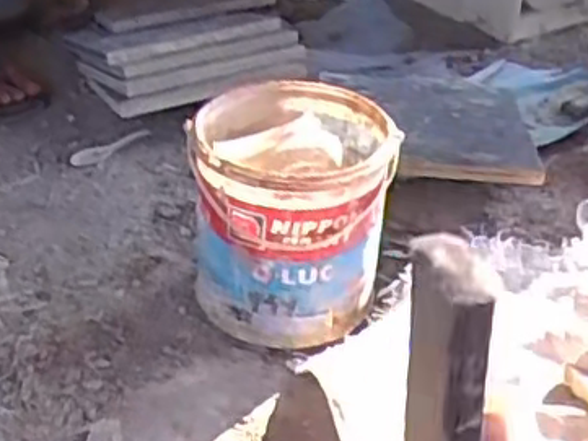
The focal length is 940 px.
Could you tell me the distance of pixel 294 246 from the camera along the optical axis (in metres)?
0.808

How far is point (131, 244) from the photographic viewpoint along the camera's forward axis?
1.008 metres

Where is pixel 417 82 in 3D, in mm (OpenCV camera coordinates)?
(161, -180, 1225)

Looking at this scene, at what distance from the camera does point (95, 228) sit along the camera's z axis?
103.5 centimetres

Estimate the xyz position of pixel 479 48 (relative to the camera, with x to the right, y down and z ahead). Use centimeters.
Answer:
(27.6, -25.7, 139.8)

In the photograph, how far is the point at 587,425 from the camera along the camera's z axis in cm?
80.3

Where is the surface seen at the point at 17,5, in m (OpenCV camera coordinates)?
(-0.393, -0.305, 1.329)

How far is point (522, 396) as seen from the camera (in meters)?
0.843

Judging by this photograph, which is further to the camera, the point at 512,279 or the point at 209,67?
the point at 209,67

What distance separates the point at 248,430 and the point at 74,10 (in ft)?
2.632

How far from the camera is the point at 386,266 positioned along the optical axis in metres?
0.972

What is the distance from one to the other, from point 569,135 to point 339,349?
536 millimetres

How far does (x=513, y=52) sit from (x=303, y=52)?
36.7cm

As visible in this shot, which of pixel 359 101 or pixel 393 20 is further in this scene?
pixel 393 20

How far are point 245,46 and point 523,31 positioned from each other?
1.539 ft

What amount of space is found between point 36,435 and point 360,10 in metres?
0.921

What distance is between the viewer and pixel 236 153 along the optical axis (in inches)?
32.81

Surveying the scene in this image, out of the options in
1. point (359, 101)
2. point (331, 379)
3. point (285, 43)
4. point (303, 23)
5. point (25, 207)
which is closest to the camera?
point (331, 379)

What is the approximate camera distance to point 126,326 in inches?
35.76

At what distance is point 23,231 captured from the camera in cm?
103.2

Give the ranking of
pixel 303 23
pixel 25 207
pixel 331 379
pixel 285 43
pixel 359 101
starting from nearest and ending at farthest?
pixel 331 379
pixel 359 101
pixel 25 207
pixel 285 43
pixel 303 23

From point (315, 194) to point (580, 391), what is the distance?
0.968 ft
